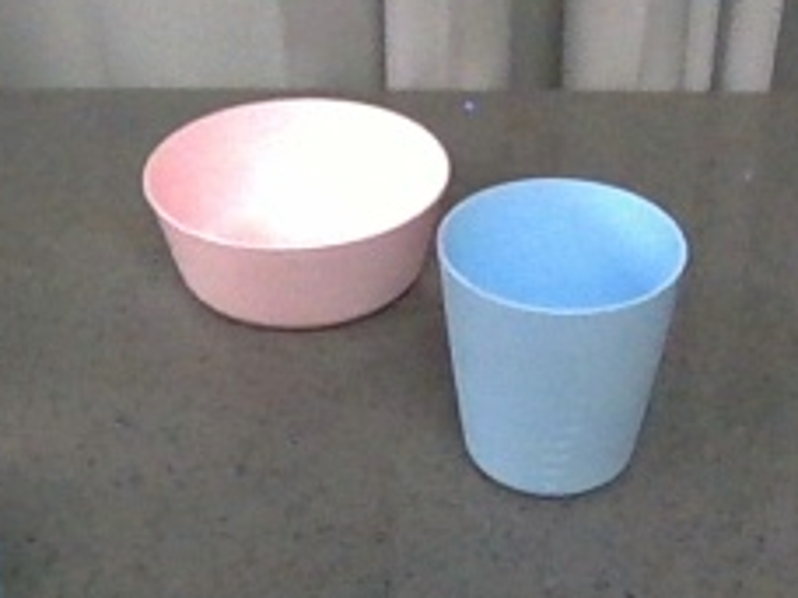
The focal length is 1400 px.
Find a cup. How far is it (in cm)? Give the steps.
Position in the image: (561, 271)
Endpoints: (561, 180), (561, 494)
Size in pixels = 494 − 180 = 314 px
Physical size ≈ 10.4 cm
Depth = focal length × physical size ÷ size in pixels = 1400 × 10.4 ÷ 314 = 46.4 cm
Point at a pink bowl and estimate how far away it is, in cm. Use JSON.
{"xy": [292, 201], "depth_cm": 60.5}
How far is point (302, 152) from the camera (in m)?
0.603
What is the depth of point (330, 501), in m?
0.457
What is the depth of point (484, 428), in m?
0.450
